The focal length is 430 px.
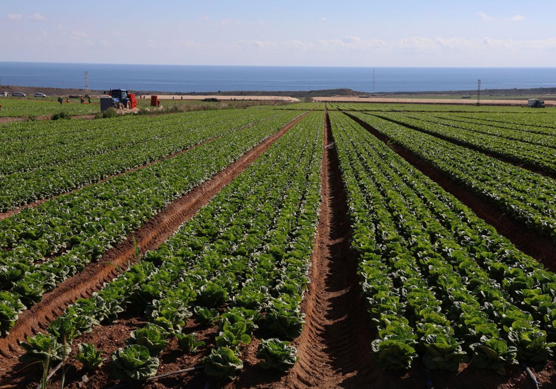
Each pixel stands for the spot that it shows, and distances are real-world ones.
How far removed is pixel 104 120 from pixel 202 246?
3683cm

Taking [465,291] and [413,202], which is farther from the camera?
[413,202]

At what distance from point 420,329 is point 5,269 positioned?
747 cm

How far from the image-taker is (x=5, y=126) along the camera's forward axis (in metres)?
35.3

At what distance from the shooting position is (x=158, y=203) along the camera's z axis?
45.2ft

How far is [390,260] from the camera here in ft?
29.8

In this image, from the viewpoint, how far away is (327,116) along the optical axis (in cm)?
6338

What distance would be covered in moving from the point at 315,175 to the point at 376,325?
1284 cm

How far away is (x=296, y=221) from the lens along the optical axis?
41.0 ft

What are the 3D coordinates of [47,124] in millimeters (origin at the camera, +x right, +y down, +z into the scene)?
(-19740, -5999, 37062)

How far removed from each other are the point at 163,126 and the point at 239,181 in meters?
22.8

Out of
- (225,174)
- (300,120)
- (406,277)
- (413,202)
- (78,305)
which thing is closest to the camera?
(78,305)

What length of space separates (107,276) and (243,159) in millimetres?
15730

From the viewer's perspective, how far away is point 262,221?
11969 mm

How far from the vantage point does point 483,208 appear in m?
15.4

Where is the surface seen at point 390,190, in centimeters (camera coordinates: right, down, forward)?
(416, -15, 1605)

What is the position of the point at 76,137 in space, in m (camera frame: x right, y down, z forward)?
(-13.52, -3.84, 29.12)

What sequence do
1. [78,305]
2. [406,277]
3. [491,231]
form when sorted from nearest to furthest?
[78,305] → [406,277] → [491,231]

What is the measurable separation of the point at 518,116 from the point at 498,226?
169 feet

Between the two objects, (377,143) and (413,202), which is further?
(377,143)

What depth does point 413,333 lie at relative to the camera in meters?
6.58

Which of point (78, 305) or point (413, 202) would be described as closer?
point (78, 305)

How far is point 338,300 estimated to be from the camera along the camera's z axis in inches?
358
